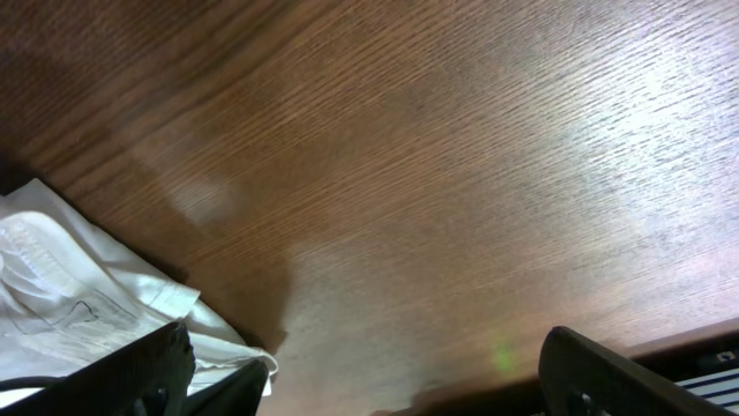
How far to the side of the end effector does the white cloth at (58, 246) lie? 183 mm left, more or less.
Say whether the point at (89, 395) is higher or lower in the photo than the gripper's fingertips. The point at (89, 395) is lower in the photo.
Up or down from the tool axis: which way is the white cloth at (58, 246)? Move the gripper down.
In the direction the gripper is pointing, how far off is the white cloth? Roughly 117 mm.
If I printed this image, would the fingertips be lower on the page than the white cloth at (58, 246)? Yes.
